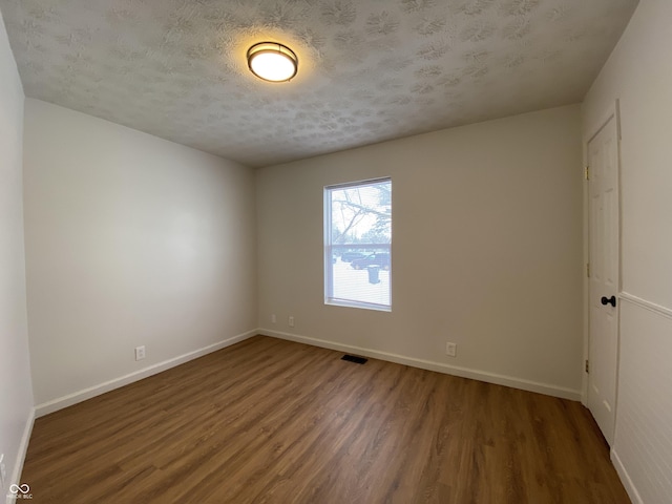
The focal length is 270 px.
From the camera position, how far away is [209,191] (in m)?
3.33

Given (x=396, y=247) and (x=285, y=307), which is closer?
(x=396, y=247)

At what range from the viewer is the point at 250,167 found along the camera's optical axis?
3893 mm

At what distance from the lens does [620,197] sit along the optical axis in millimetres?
1512

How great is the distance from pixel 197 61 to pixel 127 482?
8.10ft

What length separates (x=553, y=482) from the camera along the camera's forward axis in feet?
4.76

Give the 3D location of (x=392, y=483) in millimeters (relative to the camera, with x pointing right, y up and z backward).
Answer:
(306, -1262, -1462)

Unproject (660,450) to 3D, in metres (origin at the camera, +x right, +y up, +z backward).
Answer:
(1.37, -0.84, -1.13)

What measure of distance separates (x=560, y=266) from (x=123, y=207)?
393 cm

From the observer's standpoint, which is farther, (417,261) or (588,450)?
(417,261)

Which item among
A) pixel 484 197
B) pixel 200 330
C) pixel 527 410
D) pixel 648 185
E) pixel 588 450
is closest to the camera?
pixel 648 185

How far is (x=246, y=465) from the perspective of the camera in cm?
159

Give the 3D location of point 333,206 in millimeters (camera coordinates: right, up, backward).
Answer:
(-34, 596, -3498)

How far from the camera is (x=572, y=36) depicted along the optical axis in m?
1.46

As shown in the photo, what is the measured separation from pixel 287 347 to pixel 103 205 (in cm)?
246

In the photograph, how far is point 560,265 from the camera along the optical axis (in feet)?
7.31

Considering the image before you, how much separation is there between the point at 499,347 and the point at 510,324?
235 mm

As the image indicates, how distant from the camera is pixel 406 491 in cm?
141

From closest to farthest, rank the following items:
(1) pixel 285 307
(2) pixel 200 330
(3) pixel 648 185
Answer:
(3) pixel 648 185
(2) pixel 200 330
(1) pixel 285 307

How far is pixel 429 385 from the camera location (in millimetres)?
2477

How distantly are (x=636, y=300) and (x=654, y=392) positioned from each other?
0.42 m

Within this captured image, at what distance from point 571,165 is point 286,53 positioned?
234cm

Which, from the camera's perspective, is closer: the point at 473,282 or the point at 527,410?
the point at 527,410
